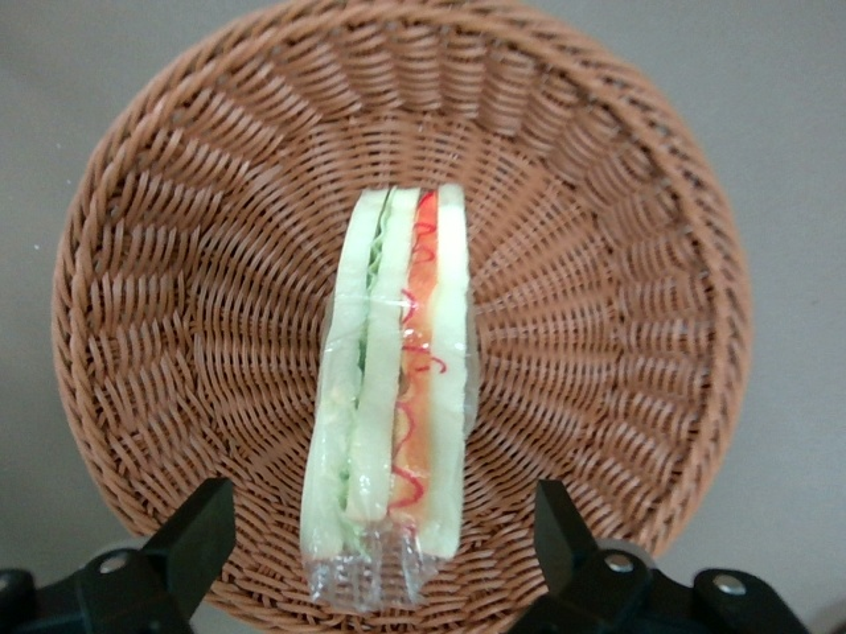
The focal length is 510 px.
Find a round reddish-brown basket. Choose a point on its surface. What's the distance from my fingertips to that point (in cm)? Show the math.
Where the fingertips would meet: at (388, 488), depth ≈ 16.3 cm
Round reddish-brown basket: at (221, 185), depth ≈ 23.9 cm
Forward = object depth − fingertip depth = 23.9 − 16.3 = 7.6 cm
Right of the fingertips ≈ -8.4 cm
Down from the fingertips ≈ -11.7 cm
Straight-line distance = √(forward² + right² + down²) = √(7.6² + (-8.4)² + (-11.7)²) = 16.3 cm
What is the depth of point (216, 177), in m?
0.234
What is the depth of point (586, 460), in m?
0.264
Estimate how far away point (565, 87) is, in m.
0.198
